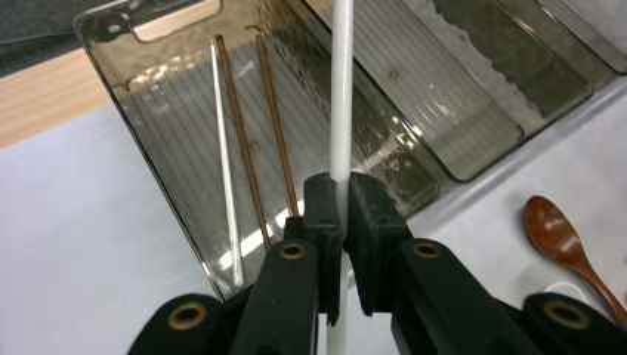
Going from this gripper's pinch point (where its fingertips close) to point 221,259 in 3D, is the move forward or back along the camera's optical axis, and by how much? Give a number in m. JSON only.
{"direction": "forward", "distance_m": 0.144}

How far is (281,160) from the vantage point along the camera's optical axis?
29.2 cm

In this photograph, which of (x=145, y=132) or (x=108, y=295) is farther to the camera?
(x=145, y=132)

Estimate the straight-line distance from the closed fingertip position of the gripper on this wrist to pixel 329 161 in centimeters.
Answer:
18.4

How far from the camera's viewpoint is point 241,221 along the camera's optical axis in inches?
10.63

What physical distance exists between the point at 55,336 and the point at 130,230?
0.087 m

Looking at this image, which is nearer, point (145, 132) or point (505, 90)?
point (145, 132)

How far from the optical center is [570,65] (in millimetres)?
282

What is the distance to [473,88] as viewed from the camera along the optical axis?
0.337 m

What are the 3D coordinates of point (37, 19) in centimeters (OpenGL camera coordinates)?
(-96.5, 55.4, -111.7)

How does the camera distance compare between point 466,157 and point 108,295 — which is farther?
point 466,157

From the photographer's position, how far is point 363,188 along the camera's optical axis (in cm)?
9.1

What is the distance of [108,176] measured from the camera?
0.276m

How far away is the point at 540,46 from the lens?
0.883ft

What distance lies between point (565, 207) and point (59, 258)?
0.442 metres

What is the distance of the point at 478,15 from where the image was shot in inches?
12.02

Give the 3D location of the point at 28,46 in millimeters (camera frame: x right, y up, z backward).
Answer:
(-963, 445, -1079)

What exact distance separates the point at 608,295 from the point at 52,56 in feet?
4.831

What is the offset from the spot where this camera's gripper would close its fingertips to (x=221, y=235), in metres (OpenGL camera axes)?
(-0.086, -0.040, -0.151)

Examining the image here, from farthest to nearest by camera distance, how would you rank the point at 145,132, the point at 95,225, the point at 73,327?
the point at 145,132
the point at 95,225
the point at 73,327

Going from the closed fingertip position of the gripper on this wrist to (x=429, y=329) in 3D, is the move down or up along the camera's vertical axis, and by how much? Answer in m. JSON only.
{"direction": "down", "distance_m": 0.019}

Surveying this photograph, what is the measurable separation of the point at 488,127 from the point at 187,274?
312 mm

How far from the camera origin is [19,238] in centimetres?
25.4

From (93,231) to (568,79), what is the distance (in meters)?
0.410

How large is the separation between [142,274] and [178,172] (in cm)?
8.7

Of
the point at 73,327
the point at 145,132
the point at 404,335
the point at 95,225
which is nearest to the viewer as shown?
the point at 404,335

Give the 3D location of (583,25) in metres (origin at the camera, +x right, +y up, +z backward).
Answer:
(0.325, 0.183, -0.384)
